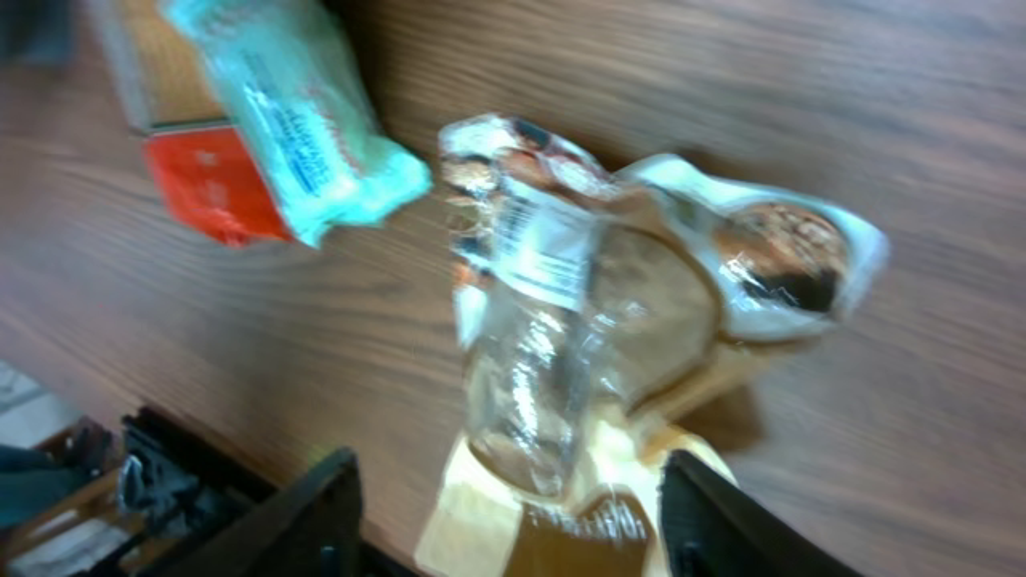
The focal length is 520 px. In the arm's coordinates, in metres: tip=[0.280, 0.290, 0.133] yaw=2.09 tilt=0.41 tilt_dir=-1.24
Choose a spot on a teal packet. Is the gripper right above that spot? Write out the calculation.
Teal packet: at (343, 175)
Where the gripper would land: (623, 298)
Error right in the image: about -0.123 m
Error up in the image: about 0.033 m
Image right, in the arm's axes = (cos(yaw), sin(yaw)) = (cos(2.09), sin(2.09)) = (-0.496, 0.868)
Image up, in the arm's axes = (-sin(yaw), cos(yaw)) = (-0.868, -0.496)
Move = error right * image right + error up * image up = -0.123 * (-0.496, 0.868) + 0.033 * (-0.868, -0.496) = (0.032, -0.123) m
Target = tip + move = (0.280, 0.290) + (0.032, -0.123) = (0.312, 0.167) m
Distance to move = sqrt(0.032^2 + (-0.123)^2) = 0.127 m
Lined up (within 0.02 m)? 0.127 >= 0.02, so no
